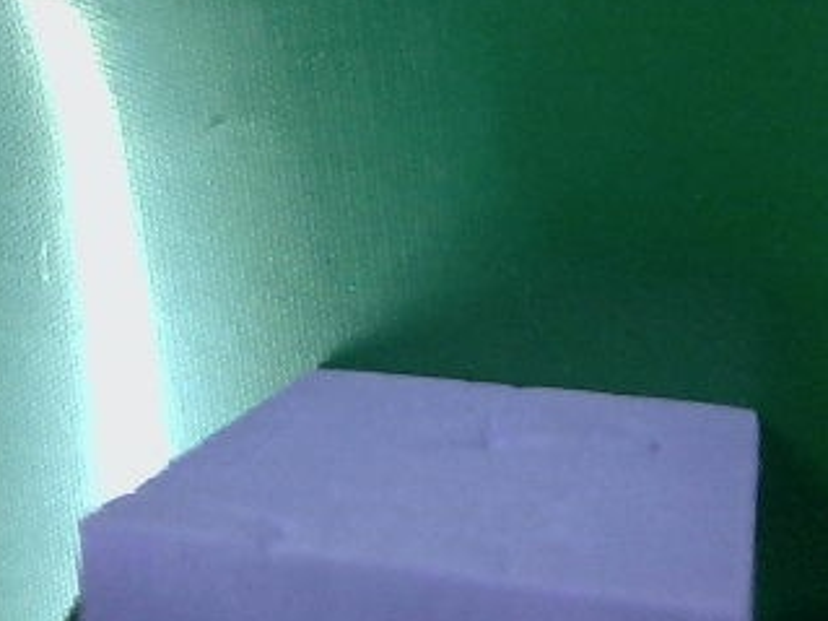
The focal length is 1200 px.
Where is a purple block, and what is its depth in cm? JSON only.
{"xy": [406, 588], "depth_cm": 10.7}
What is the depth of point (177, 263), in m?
0.170
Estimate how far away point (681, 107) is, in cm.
14.8
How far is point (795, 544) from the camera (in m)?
0.150
